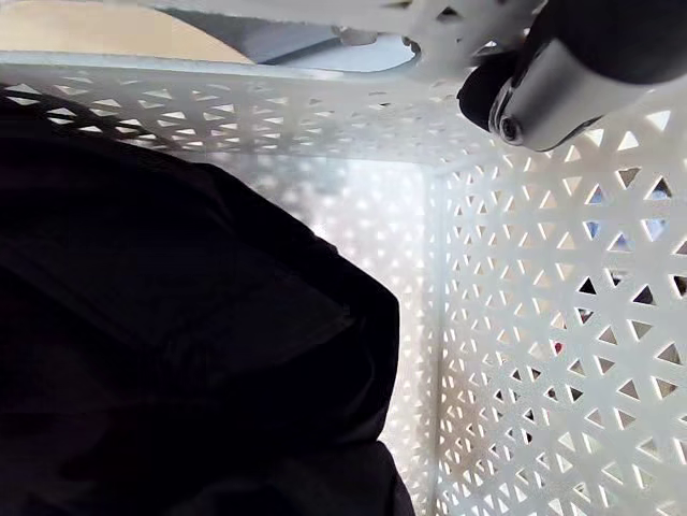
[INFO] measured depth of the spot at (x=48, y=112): 8.9cm
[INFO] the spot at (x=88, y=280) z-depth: 9.2cm
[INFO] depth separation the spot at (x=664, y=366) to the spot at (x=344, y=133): 4.1cm
